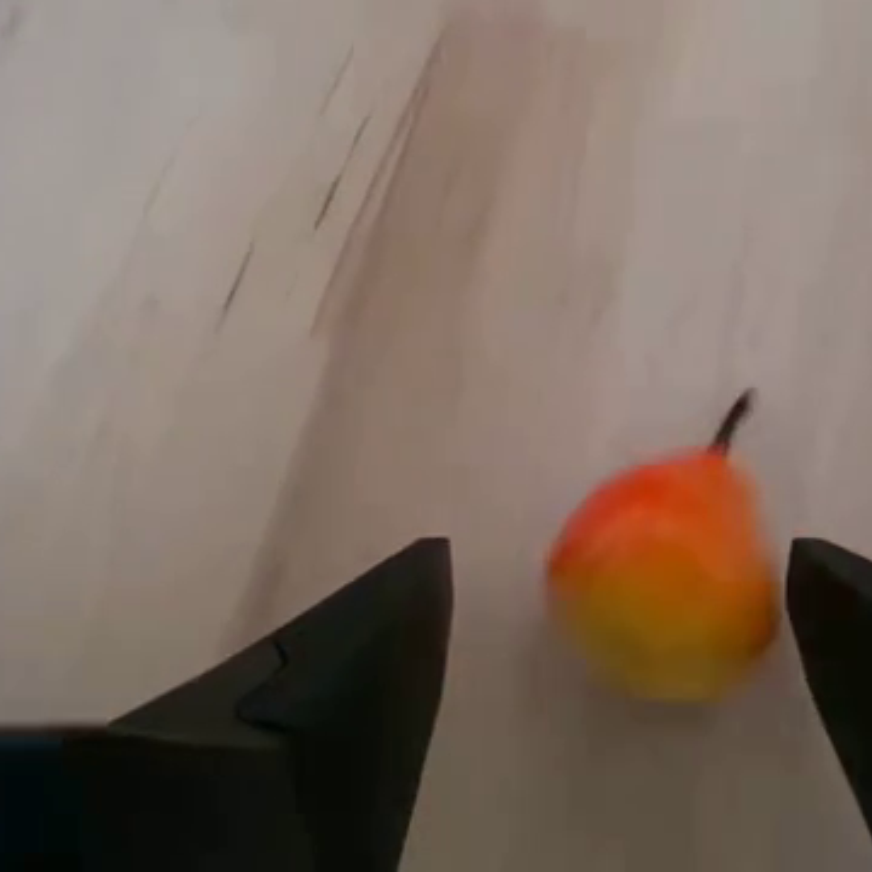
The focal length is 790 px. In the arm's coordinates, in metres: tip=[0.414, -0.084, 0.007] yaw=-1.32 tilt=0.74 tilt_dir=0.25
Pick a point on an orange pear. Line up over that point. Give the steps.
Orange pear: at (667, 577)
Where the gripper would land: (626, 579)
Offset right in the picture: about 0.004 m
Offset up in the picture: about -0.003 m
Picture right, in the arm's axes = (cos(yaw), sin(yaw)) = (cos(-1.32), sin(-1.32)) = (0.248, -0.969)
Picture up, in the arm's axes = (-sin(yaw), cos(yaw)) = (0.969, 0.248)
Move = offset right * picture right + offset up * picture up = 0.004 * (0.248, -0.969) + (-0.003) * (0.969, 0.248) = (-0.002, -0.005) m
Target = tip + move = (0.414, -0.084) + (-0.002, -0.005) = (0.412, -0.089) m
Length of the move = sqrt((-0.002)^2 + (-0.005)^2) = 0.005 m
Lined up already (within 0.02 m)? 0.005 < 0.02, so yes
